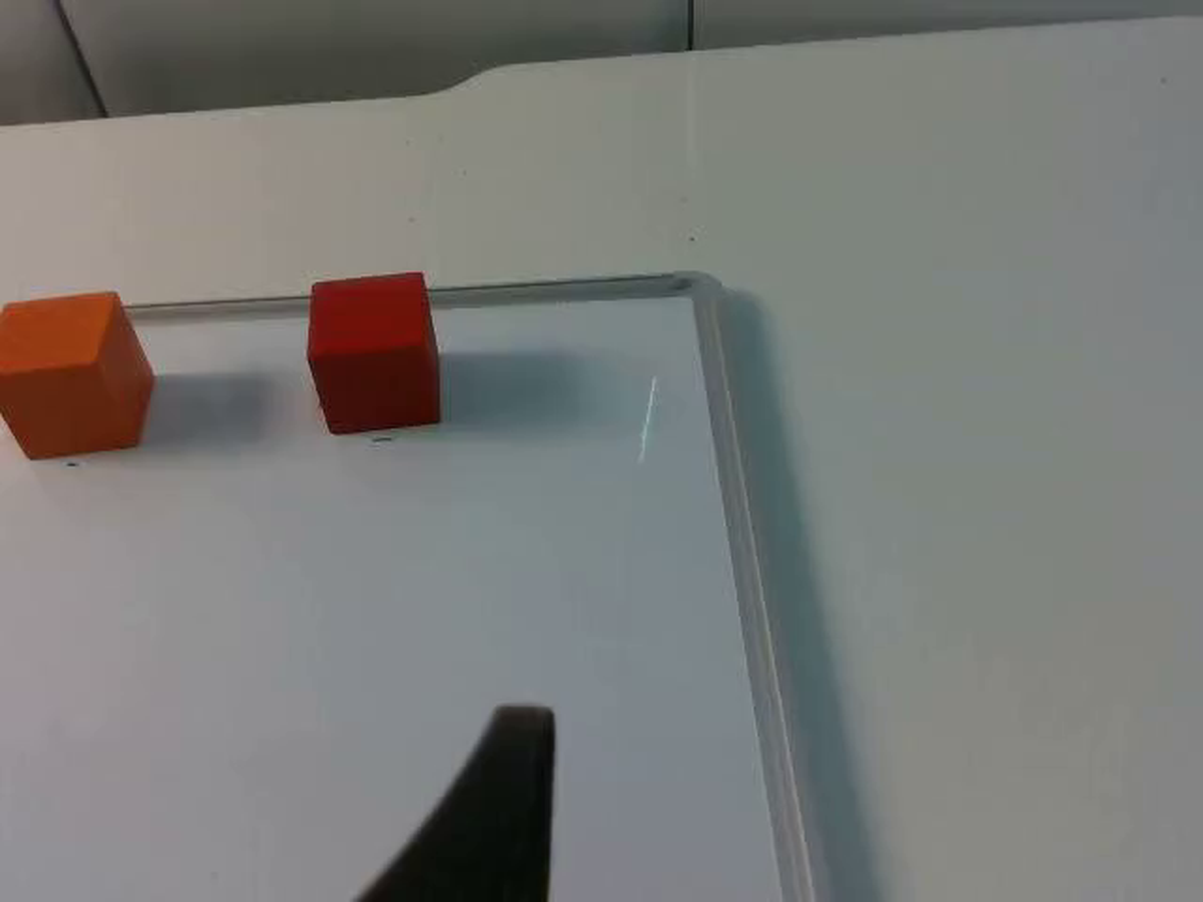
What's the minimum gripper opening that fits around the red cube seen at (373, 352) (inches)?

Approximately 2.1 in.

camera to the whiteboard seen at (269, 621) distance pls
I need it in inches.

Approximately 17.8 in.

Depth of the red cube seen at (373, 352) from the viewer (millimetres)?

Approximately 482 mm.

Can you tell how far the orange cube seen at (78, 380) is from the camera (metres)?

Approximately 0.487 m.

